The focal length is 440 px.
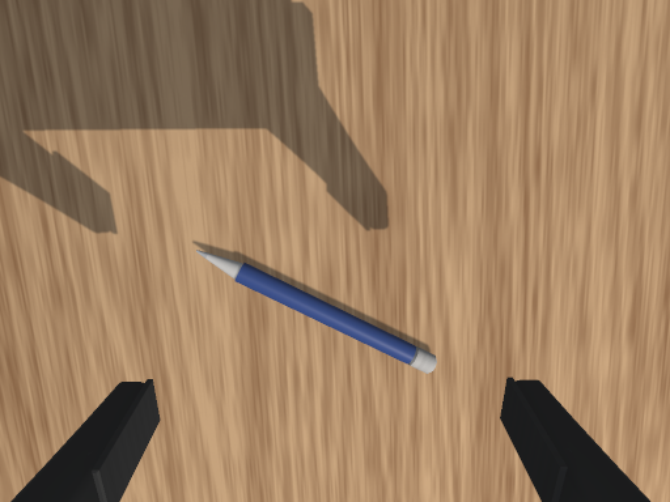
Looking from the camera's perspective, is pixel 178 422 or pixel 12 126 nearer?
pixel 12 126

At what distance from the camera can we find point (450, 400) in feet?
0.529

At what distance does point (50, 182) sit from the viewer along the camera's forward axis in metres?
0.142

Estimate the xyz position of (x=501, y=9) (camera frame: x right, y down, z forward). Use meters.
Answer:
(0.052, -0.075, 0.136)

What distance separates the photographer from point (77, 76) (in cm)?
13.6

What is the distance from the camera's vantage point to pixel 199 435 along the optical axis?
162 mm

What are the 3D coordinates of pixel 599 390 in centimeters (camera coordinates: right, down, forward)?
(9.8, 5.1, 16.2)

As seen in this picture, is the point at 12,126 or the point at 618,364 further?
the point at 618,364

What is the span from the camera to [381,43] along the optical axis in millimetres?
137

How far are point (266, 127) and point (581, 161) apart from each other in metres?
0.104

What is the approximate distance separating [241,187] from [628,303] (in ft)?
0.463

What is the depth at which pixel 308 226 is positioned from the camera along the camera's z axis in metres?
0.147

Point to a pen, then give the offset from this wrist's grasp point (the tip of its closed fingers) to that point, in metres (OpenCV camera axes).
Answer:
(325, 313), offset (-0.002, -0.013, 0.046)

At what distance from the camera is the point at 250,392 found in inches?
6.25

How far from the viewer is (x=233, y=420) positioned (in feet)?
0.527

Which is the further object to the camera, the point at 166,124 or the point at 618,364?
the point at 618,364

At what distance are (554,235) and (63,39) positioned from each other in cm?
16.9

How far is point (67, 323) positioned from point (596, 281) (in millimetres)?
184
